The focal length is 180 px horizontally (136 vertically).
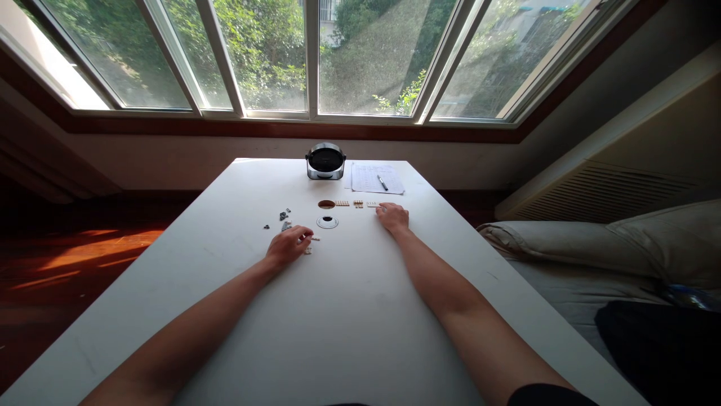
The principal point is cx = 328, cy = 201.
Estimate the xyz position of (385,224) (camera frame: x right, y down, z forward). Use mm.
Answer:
(164, 87, 509)

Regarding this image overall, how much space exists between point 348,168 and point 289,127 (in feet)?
2.776

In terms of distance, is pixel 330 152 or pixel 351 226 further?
pixel 330 152

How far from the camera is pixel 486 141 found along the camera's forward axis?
1.538 meters

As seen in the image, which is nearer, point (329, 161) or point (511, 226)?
point (329, 161)

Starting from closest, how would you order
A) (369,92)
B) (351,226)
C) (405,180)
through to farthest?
(351,226) → (405,180) → (369,92)

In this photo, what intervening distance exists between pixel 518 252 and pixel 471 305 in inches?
37.37

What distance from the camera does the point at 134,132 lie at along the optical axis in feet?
4.544

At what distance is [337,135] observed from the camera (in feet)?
4.901

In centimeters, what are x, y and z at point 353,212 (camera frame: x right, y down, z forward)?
(8.0, 4.5, 58.9)

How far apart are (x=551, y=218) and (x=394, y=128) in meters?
1.714

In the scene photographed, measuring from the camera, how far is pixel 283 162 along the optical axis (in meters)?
0.954

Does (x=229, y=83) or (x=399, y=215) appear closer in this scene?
(x=399, y=215)

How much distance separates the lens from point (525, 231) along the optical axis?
88.9cm

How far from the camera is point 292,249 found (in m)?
0.396

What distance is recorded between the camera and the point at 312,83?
3.305ft

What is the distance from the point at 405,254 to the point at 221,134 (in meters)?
1.724

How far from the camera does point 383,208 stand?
1.809ft

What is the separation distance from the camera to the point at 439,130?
1.350 metres

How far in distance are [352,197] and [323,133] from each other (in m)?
1.100

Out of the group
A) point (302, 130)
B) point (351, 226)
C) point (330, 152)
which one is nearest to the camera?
point (351, 226)

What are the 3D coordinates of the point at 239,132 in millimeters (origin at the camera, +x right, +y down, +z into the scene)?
(-720, -735, 1406)

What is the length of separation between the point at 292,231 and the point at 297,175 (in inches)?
18.33
